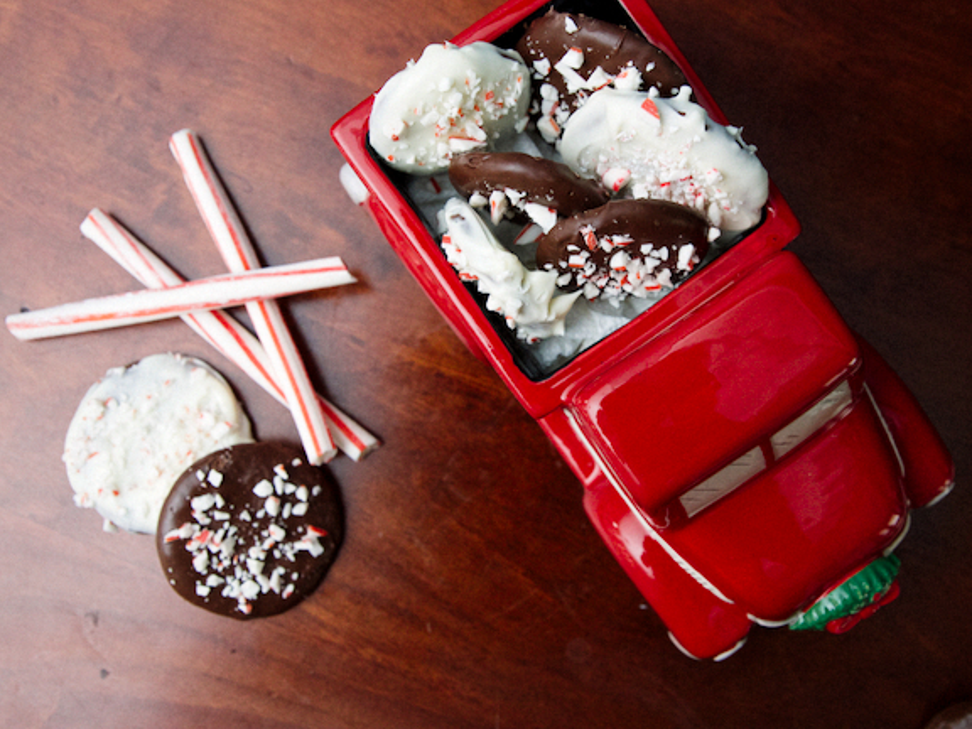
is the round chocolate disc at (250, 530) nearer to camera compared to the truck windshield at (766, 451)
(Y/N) N
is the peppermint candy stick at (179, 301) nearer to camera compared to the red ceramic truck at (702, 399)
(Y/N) N
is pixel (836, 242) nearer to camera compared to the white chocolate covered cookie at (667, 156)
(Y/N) N
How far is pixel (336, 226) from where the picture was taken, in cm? about 28.9 cm
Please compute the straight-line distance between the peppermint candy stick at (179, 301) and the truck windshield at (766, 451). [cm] about 19.2 cm
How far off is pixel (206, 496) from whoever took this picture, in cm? about 28.2 cm
